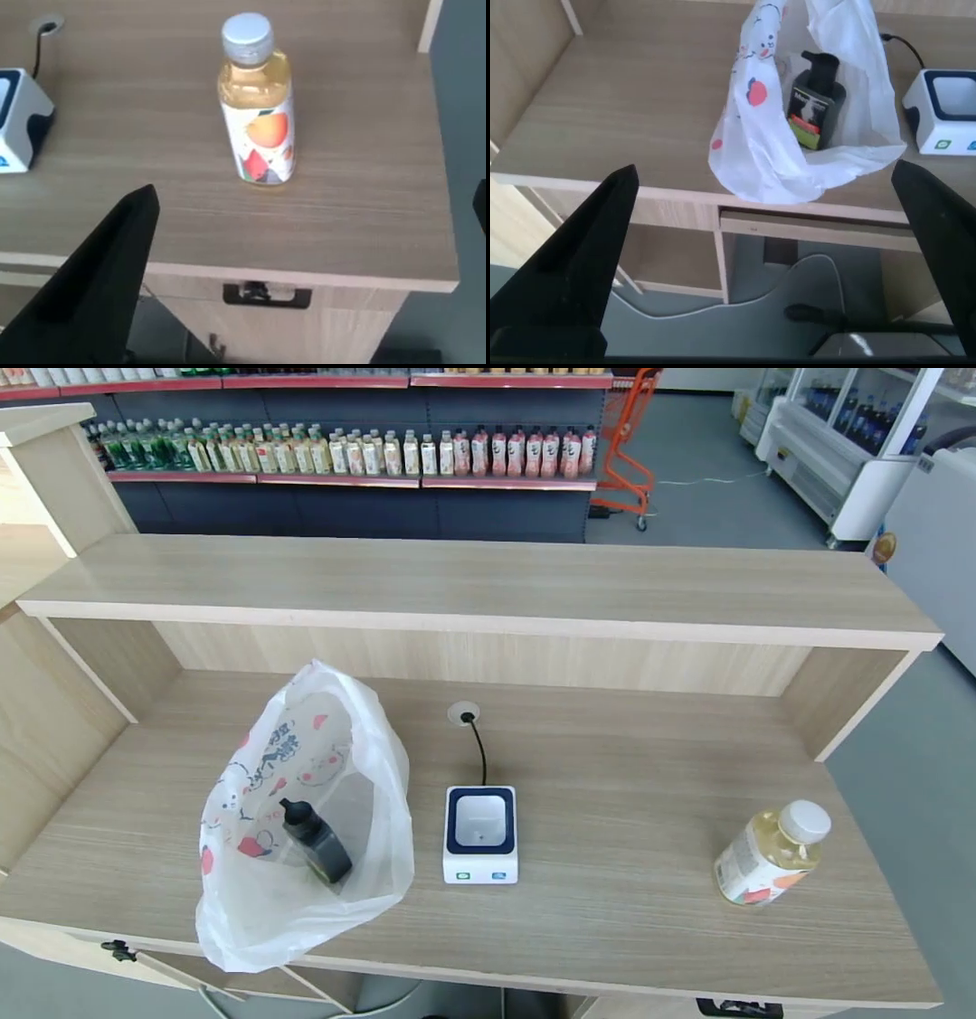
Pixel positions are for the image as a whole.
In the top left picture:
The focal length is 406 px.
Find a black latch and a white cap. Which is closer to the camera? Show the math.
Black latch: at (248, 292), depth ≈ 47.5 cm
White cap: at (248, 38), depth ≈ 30.7 cm
Compare the depths: 30.7 < 47.5
Answer: white cap
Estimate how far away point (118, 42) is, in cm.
61.5
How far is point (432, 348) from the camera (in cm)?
105.0
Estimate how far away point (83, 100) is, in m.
0.552
